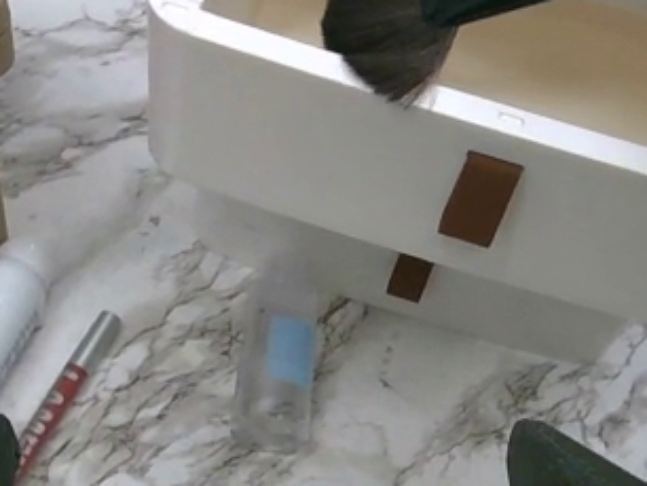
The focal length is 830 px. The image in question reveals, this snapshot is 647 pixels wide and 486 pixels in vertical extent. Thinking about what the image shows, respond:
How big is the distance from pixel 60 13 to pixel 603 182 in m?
0.48

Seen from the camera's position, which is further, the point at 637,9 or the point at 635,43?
the point at 635,43

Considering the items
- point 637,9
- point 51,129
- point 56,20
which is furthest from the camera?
point 56,20

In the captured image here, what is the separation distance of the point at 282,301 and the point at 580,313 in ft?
0.56

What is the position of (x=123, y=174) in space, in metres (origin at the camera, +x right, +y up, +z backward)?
(-0.131, 0.044, -0.549)

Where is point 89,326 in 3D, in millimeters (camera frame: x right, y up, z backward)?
(-134, -48, -469)

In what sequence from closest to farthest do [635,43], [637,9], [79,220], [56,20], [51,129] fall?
[637,9]
[635,43]
[79,220]
[51,129]
[56,20]

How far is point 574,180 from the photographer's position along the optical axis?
295 mm

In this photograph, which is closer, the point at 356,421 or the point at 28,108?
the point at 356,421

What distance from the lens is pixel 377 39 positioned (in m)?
0.30

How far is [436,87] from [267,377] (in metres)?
0.19

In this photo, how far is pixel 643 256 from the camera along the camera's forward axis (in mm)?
315

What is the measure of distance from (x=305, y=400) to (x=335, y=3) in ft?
0.67

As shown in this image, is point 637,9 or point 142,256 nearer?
point 637,9

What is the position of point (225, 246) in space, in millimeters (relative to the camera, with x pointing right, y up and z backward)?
(-61, -3, -512)

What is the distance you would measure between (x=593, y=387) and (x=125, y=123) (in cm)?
35.4

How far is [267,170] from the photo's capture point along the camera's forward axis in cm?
32.9

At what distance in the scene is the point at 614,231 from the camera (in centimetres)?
30.8

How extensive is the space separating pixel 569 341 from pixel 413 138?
0.825ft

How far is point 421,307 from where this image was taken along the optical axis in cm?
50.1

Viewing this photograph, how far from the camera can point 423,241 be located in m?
0.33

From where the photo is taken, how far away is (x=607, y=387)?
0.51 metres

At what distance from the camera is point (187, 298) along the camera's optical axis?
1.622 ft
